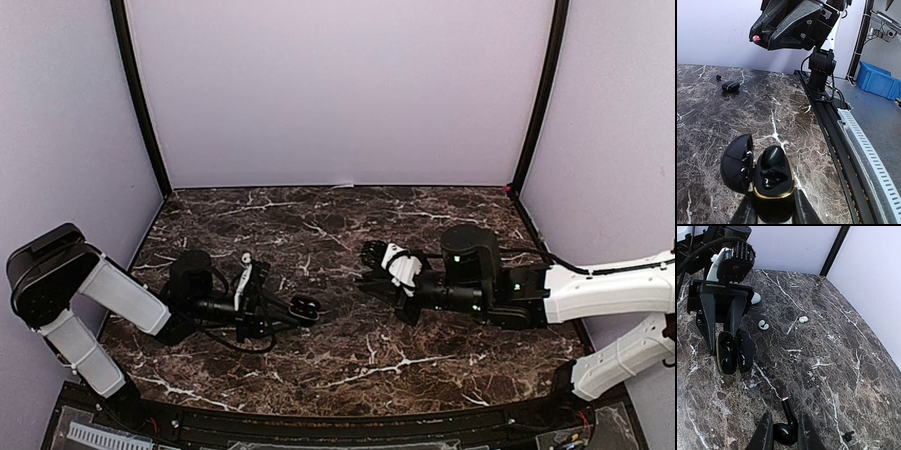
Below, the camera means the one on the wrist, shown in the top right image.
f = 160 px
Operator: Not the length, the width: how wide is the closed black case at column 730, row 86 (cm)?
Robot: 5.4 centimetres
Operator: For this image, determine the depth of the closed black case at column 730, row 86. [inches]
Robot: 17.7 inches
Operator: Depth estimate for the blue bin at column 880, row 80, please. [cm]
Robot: 62.1 centimetres
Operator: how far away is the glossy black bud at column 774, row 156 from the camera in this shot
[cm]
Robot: 9.4 centimetres
